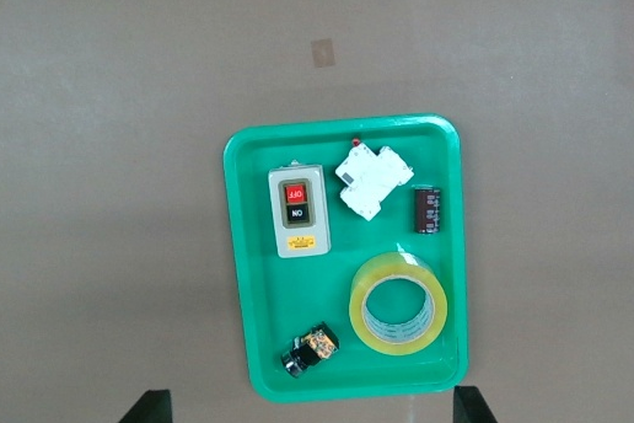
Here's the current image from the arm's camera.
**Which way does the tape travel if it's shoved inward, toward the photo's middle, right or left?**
left

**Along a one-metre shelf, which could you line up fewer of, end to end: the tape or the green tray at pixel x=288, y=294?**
the green tray

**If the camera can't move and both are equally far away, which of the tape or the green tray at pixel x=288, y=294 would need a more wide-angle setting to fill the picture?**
the green tray

